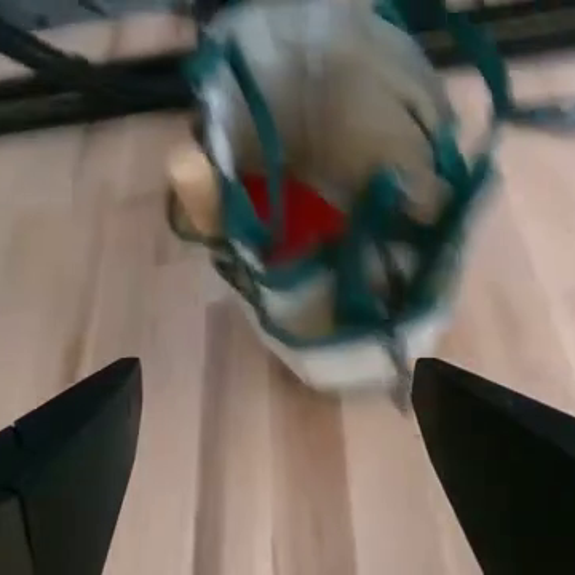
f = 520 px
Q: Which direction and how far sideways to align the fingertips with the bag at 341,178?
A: My estimate is 6 centimetres to the right.
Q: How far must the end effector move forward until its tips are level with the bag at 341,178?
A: Around 27 centimetres to go.
